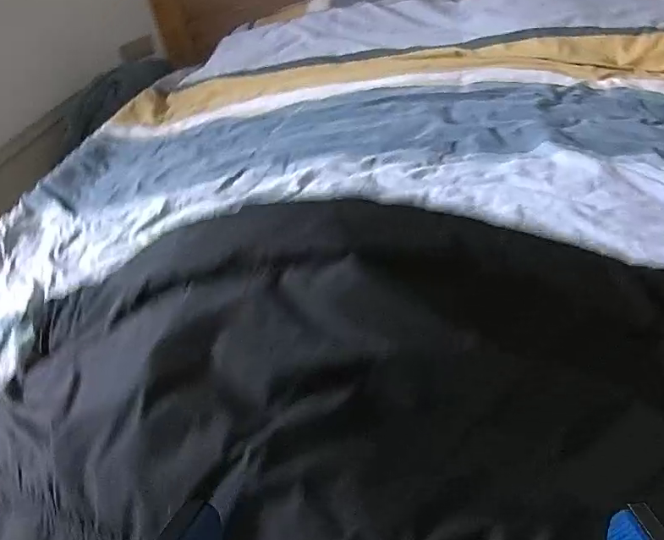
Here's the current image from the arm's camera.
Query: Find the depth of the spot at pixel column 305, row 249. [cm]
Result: 21.3 cm
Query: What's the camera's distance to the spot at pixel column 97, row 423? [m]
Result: 0.218 m
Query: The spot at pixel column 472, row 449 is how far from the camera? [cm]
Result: 16.8 cm
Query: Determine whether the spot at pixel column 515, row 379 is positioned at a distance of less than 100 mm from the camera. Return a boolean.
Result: false
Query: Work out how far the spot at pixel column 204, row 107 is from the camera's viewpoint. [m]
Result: 1.262 m
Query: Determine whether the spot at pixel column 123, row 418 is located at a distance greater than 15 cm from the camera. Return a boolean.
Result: true
